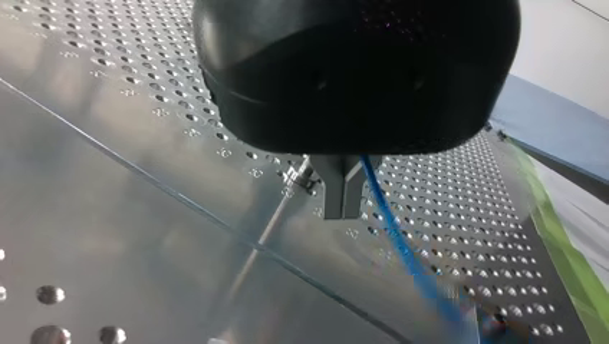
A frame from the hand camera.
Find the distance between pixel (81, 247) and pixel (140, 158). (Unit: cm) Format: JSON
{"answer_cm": 6.2}
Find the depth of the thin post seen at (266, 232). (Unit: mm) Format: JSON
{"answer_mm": 189}
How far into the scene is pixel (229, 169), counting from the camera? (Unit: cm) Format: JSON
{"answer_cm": 21.8}
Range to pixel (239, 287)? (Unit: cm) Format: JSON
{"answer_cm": 15.4}
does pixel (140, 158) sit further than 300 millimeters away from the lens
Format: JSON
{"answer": false}
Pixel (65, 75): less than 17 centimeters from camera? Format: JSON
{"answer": false}
